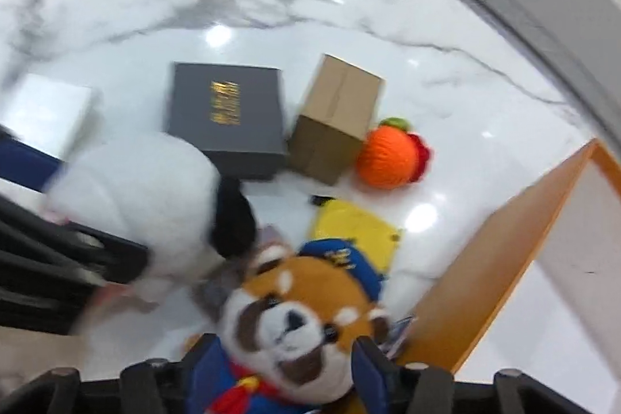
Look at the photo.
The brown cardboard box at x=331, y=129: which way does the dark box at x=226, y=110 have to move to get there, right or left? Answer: right
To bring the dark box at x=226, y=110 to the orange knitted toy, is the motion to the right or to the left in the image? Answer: right
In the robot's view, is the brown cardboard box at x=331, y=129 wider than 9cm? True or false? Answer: false
